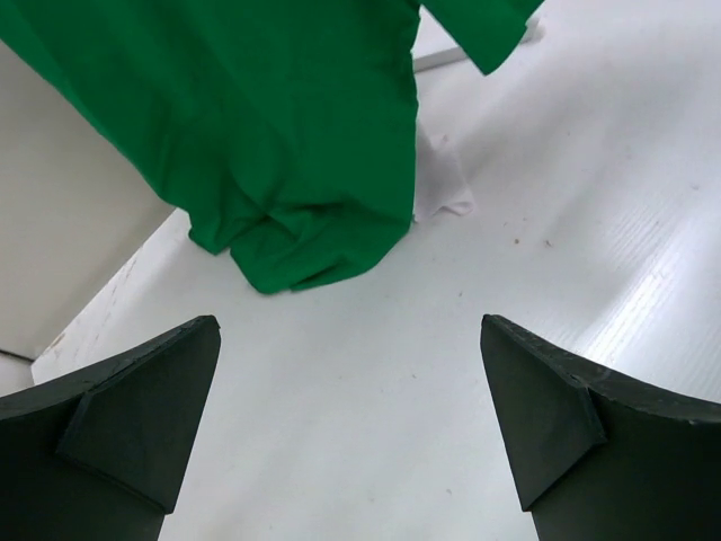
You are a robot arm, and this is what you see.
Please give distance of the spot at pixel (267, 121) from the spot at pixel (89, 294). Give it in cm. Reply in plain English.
The distance from the spot at pixel (267, 121) to the spot at pixel (89, 294) is 48.7 centimeters.
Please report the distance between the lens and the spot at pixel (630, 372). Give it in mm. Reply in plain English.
Along the camera's viewing axis, the spot at pixel (630, 372) is 311 millimeters out.
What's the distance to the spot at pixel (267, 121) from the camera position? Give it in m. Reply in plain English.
The estimated depth of the spot at pixel (267, 121) from the camera is 0.407 meters.
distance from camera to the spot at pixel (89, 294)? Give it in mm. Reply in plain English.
From where the picture was taken, the spot at pixel (89, 294) is about 699 millimeters away.
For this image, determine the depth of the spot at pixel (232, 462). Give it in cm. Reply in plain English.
The spot at pixel (232, 462) has a depth from the camera of 42.2 centimeters.
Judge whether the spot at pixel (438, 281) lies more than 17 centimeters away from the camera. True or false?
True
